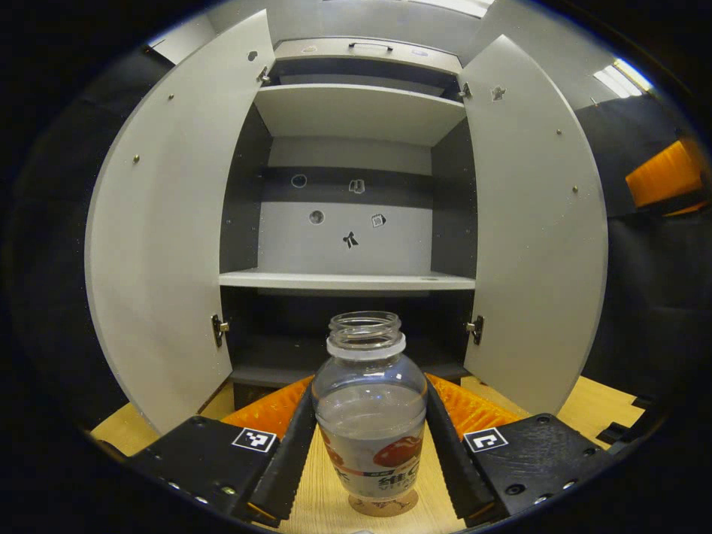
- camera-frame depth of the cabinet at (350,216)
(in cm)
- 62.4 cm
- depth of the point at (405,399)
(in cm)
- 9.4 cm
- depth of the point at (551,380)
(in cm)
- 19.3 cm
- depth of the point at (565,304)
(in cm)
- 19.8 cm
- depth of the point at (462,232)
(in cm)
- 46.9 cm
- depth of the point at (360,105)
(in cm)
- 42.4 cm
